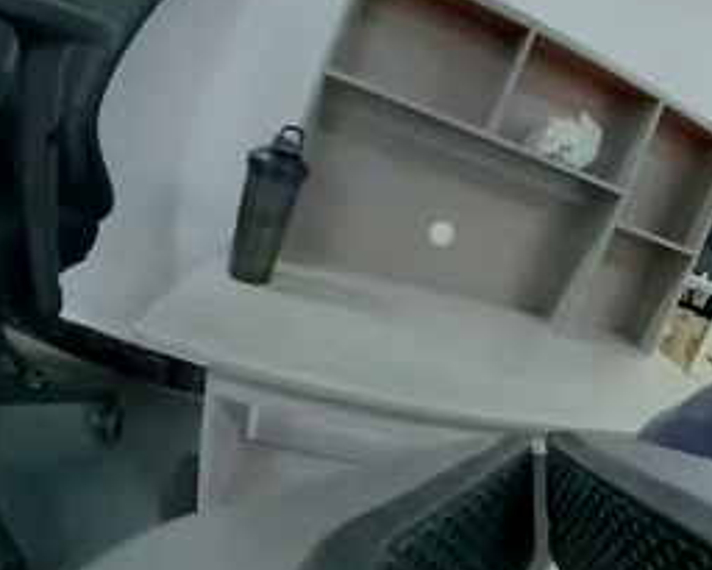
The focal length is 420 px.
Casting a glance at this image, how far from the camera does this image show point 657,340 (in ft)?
2.703

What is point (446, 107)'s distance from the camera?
0.785 metres

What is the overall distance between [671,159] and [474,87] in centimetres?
51.5

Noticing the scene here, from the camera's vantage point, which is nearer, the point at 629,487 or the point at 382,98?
the point at 629,487

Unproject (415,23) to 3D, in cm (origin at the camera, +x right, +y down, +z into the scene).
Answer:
(8.2, -50.2, 73.1)

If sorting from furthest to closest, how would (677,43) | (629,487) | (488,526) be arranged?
(677,43), (488,526), (629,487)

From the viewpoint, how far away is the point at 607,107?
74.3cm

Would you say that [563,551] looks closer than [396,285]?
Yes

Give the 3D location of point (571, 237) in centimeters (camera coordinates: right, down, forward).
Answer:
(47.0, -10.1, 84.5)

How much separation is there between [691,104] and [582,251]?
18.83 inches

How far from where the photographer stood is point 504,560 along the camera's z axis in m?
0.097

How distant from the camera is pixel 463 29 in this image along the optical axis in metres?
0.724

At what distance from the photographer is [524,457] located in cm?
9.9

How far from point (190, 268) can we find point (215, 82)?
373 mm

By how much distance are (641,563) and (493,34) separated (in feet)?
2.887

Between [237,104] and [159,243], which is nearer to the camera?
[237,104]

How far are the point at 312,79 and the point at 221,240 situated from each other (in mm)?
369

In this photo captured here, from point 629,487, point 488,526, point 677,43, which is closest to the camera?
point 629,487

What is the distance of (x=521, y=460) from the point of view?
98 mm

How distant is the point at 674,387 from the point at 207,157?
1060 millimetres

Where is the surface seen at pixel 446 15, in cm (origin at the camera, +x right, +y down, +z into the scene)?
(13.9, -52.5, 71.7)

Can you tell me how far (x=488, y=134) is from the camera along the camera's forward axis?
2.197 ft

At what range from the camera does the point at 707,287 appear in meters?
2.187
